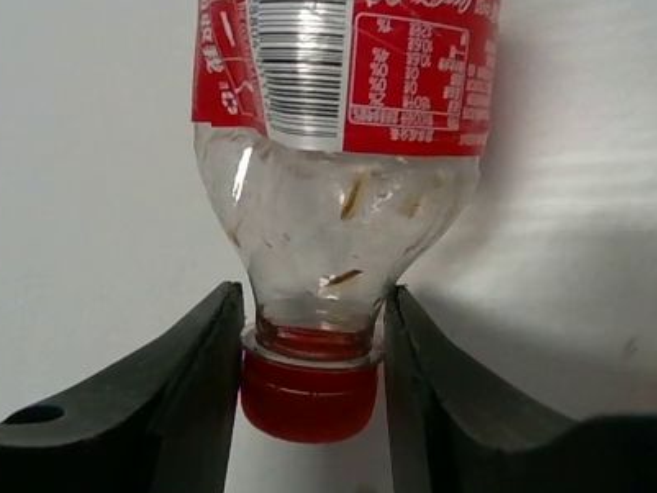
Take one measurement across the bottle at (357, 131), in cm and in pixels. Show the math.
Actual span ≈ 5.6 cm
Edges: (194, 121), (485, 139)
Apparent span = √((485 − 194)² + (139 − 121)²) = 292 px
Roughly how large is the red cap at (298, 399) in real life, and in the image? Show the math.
Actual span ≈ 2.7 cm
Edges: (241, 393), (372, 407)
Apparent span = √((372 − 241)² + (407 − 393)²) = 132 px
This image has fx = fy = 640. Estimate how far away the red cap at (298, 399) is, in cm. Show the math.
Distance from the camera = focal length × actual span ÷ apparent span = 640 × 2.7 ÷ 132 = 13.1 cm
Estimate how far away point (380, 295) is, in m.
0.13
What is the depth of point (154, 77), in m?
0.19
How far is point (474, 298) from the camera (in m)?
0.15
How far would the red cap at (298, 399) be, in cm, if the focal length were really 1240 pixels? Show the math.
Distance from the camera = focal length × actual span ÷ apparent span = 1240 × 2.7 ÷ 132 = 25.4 cm
